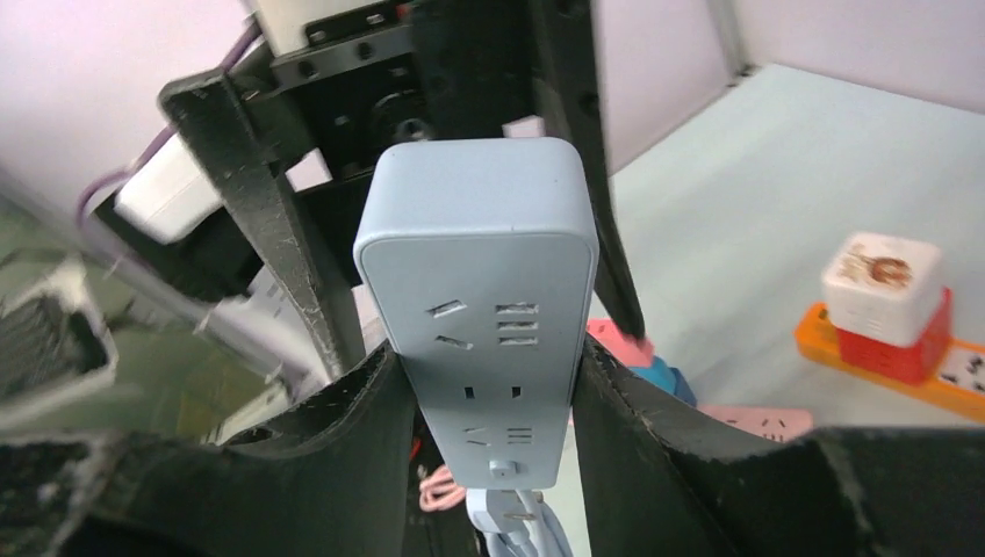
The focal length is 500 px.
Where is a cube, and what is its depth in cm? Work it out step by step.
Location: (884, 273)
Edges: (872, 339), (892, 237)
Apparent span = sqrt((892 - 872)**2 + (339 - 237)**2) = 104 px
Real span ~ 7.6 cm
Distance from the camera = focal length * real span / apparent span = 500 * 7.6 / 104 = 36.5 cm
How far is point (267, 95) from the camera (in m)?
0.165
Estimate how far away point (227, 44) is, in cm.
67.4
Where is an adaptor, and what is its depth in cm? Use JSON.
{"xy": [476, 246], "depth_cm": 8.3}
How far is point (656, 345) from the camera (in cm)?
59.5
